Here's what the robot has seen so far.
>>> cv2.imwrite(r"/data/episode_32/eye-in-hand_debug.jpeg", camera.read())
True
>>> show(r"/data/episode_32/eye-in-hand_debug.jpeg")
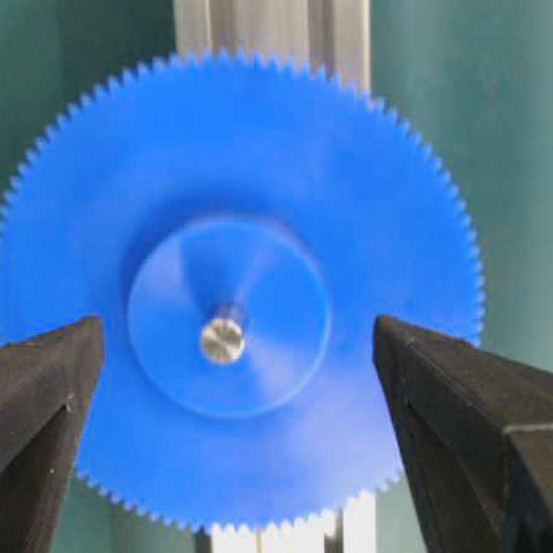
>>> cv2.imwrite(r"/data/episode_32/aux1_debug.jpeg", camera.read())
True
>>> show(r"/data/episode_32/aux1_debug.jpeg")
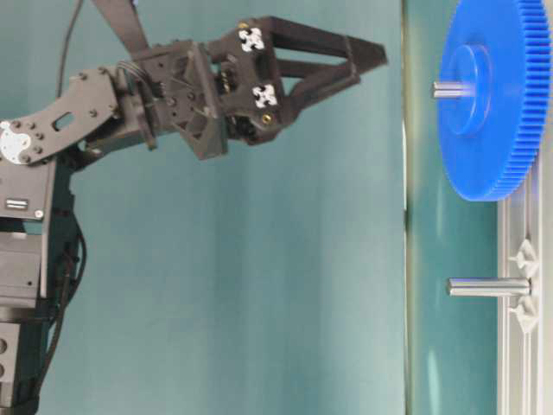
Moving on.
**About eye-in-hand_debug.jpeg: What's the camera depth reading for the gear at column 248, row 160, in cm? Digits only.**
22.8

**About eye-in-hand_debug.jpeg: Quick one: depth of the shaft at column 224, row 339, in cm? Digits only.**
21.6

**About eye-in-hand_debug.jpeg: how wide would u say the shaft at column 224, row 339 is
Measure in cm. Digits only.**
1.2

